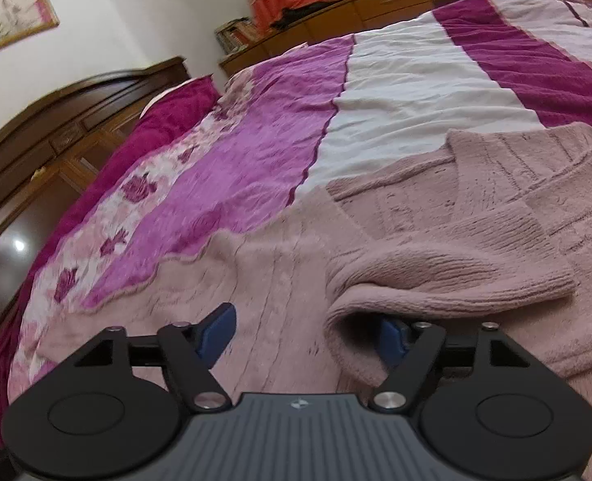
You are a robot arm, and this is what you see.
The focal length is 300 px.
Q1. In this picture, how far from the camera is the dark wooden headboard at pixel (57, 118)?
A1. Approximately 0.983m

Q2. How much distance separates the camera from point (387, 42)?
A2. Approximately 0.680m

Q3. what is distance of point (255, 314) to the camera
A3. Approximately 0.231m

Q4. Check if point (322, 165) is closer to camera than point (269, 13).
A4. Yep

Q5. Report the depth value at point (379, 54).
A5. Approximately 0.657m

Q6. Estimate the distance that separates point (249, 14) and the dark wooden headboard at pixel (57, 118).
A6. Approximately 1.944m

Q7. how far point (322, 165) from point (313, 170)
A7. Approximately 0.013m

